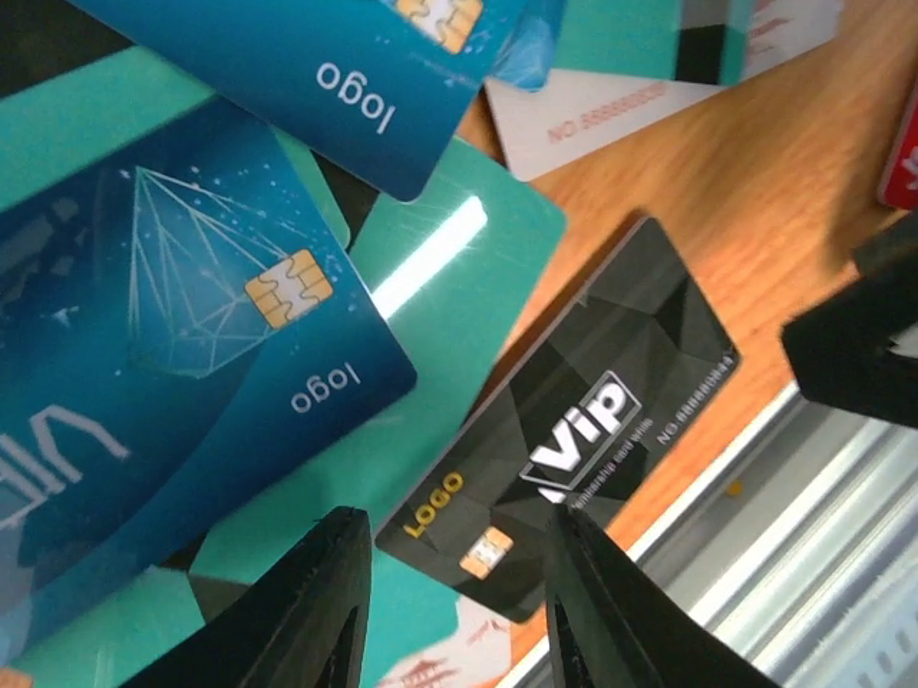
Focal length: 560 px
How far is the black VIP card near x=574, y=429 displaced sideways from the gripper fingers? The left/right gap between the gripper fingers and the black VIP card near x=574, y=429 measures 0.025 m right.
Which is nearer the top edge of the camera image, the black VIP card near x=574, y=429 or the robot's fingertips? The black VIP card near x=574, y=429 is closer to the top edge than the robot's fingertips.
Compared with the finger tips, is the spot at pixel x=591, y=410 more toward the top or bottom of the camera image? The spot at pixel x=591, y=410 is nearer the top of the camera image than the finger tips.
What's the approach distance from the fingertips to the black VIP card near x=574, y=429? The along-axis distance from the fingertips to the black VIP card near x=574, y=429 works out to 0.030 m.
